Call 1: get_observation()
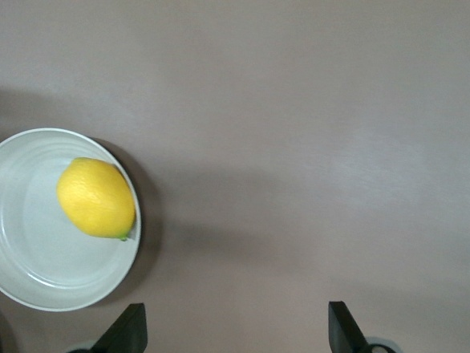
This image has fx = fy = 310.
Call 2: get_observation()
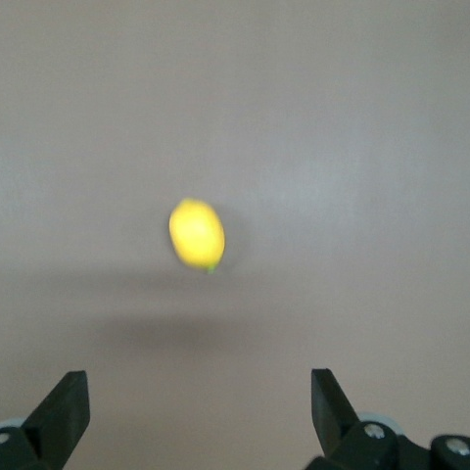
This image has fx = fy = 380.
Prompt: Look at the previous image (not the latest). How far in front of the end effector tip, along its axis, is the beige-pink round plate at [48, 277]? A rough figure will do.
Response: Approximately 184 millimetres.

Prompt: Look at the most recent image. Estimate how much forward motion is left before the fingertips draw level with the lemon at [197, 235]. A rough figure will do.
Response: About 266 millimetres along the axis.

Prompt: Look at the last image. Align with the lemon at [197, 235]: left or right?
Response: Left!

